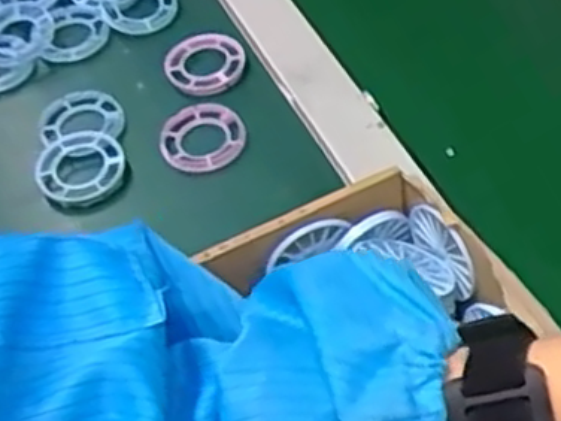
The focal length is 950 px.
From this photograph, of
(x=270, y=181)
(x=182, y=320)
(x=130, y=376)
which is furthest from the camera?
(x=270, y=181)

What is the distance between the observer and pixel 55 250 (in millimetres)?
329

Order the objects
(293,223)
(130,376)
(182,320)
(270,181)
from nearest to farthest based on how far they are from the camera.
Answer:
1. (130,376)
2. (182,320)
3. (293,223)
4. (270,181)

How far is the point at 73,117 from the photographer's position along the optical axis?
0.606 meters

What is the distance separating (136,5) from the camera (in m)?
0.664

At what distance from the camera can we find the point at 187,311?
0.398 metres

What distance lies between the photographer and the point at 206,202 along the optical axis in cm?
57.3

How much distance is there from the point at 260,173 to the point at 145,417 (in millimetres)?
287

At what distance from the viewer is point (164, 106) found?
0.607m

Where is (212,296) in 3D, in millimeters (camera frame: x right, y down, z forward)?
(-28, 36, 405)

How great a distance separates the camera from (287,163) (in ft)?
1.879

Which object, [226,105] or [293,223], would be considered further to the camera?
[226,105]

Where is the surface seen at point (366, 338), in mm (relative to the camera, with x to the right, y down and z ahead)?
(30, 44, 325)

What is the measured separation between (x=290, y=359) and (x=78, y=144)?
0.304 meters

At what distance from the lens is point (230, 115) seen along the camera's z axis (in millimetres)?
592

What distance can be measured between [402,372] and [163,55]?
36.8cm

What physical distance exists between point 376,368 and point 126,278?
9.1 cm

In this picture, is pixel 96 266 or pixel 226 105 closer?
pixel 96 266

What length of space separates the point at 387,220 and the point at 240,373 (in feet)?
0.524

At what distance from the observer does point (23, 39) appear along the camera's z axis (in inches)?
25.78

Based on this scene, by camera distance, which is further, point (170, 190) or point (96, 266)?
point (170, 190)

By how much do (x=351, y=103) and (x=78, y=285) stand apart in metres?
0.305

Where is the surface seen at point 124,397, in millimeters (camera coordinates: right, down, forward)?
(-48, 59, 306)
